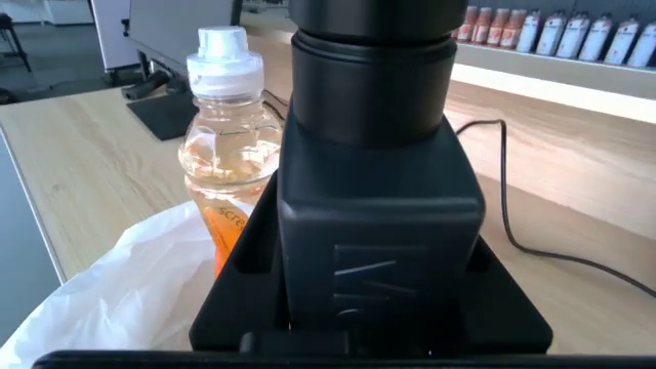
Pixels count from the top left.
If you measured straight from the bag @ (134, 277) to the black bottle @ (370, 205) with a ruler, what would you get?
24.3 cm
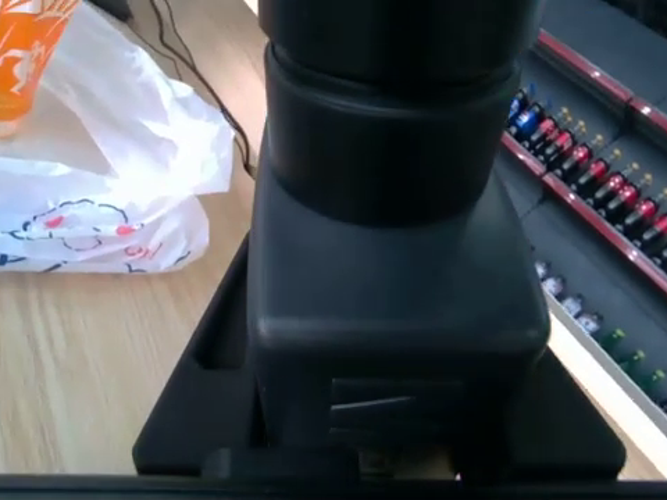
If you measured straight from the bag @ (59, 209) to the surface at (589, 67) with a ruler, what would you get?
193.8 cm
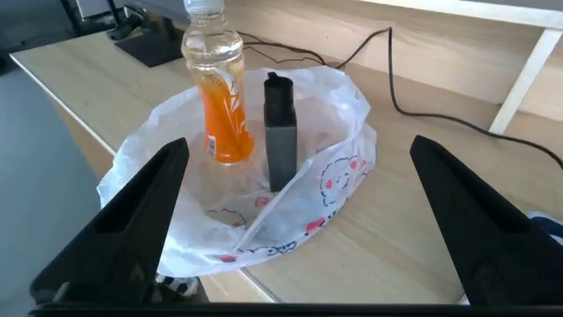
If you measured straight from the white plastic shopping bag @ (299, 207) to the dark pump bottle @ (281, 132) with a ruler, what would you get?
8.1 cm
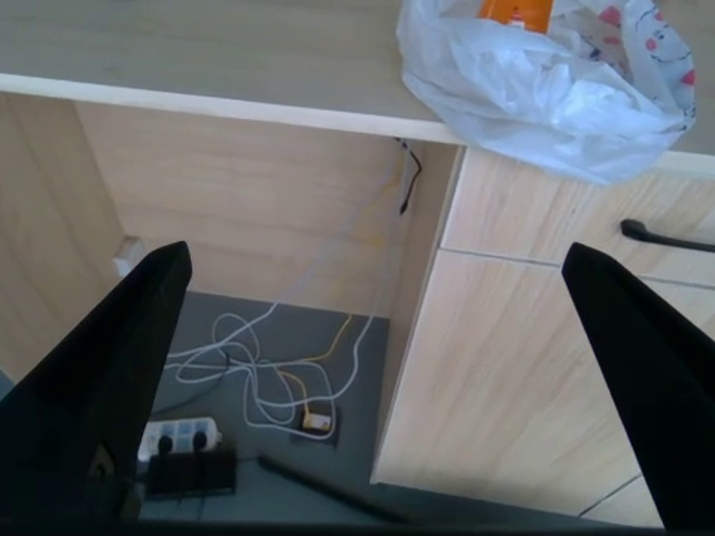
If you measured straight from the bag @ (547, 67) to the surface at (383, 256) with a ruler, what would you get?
85.8 cm
